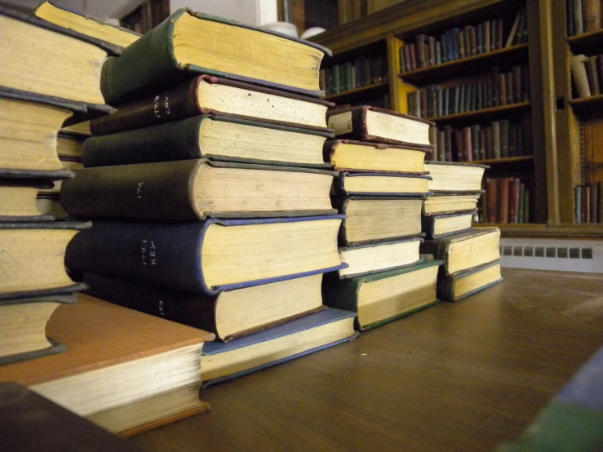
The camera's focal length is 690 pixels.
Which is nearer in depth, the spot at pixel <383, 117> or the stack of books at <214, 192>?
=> The stack of books at <214, 192>
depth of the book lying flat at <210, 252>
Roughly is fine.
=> Approximately 53 centimetres
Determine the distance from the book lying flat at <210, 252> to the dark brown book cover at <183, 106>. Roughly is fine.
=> Approximately 12 centimetres
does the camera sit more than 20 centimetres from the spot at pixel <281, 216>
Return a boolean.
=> True
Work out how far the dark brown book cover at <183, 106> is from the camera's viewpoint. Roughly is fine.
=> Approximately 55 centimetres
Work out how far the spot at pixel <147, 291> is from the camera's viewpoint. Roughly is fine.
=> Approximately 60 centimetres
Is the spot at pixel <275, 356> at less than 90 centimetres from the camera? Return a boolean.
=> True
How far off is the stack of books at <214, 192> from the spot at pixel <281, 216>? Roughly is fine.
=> Approximately 7 centimetres
